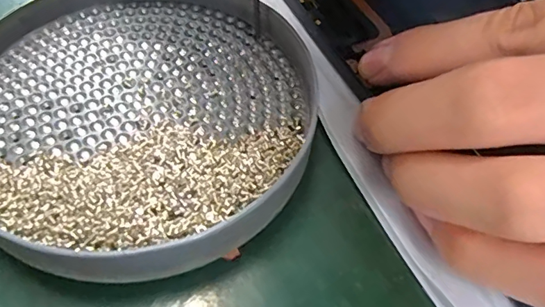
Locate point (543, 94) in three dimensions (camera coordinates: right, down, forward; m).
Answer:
(0.052, -0.011, 0.094)

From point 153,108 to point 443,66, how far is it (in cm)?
8.9

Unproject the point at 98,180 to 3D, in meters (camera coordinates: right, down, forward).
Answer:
(-0.050, 0.008, 0.125)

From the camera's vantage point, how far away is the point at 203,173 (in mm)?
129

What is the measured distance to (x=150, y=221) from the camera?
0.118 m

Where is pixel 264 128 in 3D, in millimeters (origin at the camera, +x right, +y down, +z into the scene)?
(-3, -8, 144)

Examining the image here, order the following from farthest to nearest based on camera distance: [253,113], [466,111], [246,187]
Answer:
[253,113] → [246,187] → [466,111]

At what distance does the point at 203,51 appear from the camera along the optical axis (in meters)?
0.164

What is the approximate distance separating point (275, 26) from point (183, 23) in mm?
37

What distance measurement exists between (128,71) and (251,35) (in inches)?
1.89

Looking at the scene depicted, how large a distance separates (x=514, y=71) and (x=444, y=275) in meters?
0.057

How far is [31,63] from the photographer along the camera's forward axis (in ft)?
0.510

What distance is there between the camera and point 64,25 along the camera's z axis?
0.551ft

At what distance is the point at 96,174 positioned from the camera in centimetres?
12.7

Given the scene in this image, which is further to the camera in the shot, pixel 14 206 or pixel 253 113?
pixel 253 113

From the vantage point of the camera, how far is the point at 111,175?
0.127 meters

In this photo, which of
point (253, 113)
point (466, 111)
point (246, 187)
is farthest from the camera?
point (253, 113)

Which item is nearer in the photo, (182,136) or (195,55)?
(182,136)

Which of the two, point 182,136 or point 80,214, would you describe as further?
point 182,136

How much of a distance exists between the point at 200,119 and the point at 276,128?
0.081 ft

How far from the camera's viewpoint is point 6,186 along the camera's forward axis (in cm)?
12.1

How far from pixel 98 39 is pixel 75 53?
0.034ft

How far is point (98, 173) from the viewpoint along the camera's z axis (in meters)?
0.127
